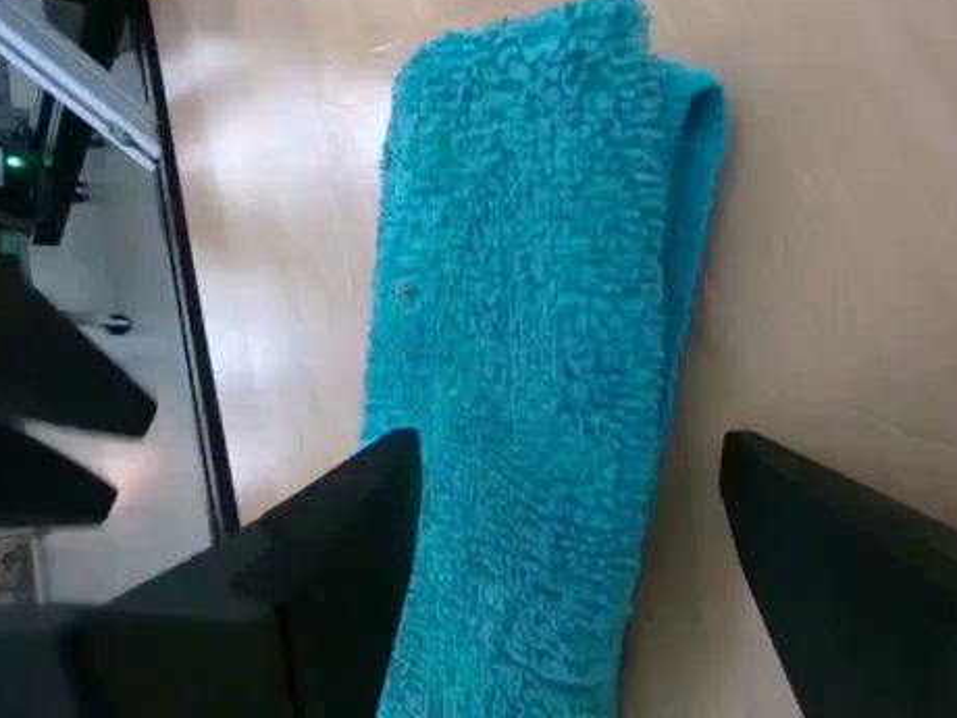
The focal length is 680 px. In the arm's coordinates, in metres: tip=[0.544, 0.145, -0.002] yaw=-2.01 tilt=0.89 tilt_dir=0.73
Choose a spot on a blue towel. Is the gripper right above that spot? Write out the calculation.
Blue towel: at (521, 398)
Going straight down, the gripper lands at: (594, 458)
Offset right in the picture ≈ -0.011 m
Offset up in the picture ≈ 0.009 m
Picture right, in the arm's axes = (cos(yaw), sin(yaw)) = (cos(-2.01), sin(-2.01)) = (-0.425, -0.905)
Picture up, in the arm's axes = (-sin(yaw), cos(yaw)) = (0.905, -0.425)
Move = offset right · picture right + offset up · picture up = -0.011 · (-0.425, -0.905) + 0.009 · (0.905, -0.425) = (0.013, 0.006) m
Goal = tip + move = (0.544, 0.145) + (0.013, 0.006) = (0.557, 0.151) m
Distance to move = √(0.013² + 0.006²) = 0.014 m
Lined up (within 0.02 m)? 0.014 < 0.02, so yes
